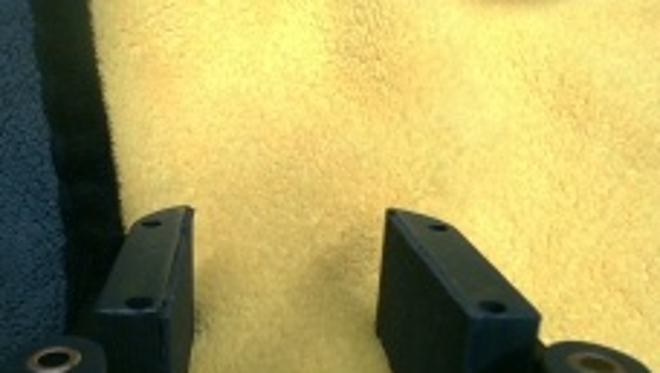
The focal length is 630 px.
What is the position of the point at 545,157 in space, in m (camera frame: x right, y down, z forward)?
(0.040, -0.005, 0.126)

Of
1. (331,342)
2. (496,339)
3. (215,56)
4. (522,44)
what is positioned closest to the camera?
(496,339)

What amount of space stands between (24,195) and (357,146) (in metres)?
0.057

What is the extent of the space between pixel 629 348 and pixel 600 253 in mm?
17

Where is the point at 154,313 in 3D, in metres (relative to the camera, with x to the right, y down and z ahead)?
(-0.019, 0.014, 0.067)

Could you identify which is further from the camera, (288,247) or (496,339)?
(288,247)

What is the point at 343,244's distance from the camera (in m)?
0.103

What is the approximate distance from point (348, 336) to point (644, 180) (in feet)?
0.223

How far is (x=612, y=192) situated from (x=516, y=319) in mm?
62

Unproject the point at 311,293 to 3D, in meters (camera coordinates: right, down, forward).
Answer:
(-0.003, 0.017, 0.098)

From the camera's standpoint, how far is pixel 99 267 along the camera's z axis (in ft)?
0.298

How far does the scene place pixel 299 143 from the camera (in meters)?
0.111

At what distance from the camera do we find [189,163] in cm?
10.3

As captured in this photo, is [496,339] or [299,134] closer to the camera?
[496,339]

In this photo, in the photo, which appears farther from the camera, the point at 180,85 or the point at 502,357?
the point at 180,85

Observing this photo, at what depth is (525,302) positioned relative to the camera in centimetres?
7.5

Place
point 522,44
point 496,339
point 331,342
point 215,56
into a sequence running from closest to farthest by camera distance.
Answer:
point 496,339 < point 331,342 < point 215,56 < point 522,44

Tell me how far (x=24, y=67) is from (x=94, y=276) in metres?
0.043

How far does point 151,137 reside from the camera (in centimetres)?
10.5

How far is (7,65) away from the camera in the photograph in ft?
0.347

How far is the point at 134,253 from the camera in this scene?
0.079 meters

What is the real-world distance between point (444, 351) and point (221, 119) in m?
0.056

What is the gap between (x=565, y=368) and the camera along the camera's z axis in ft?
0.227
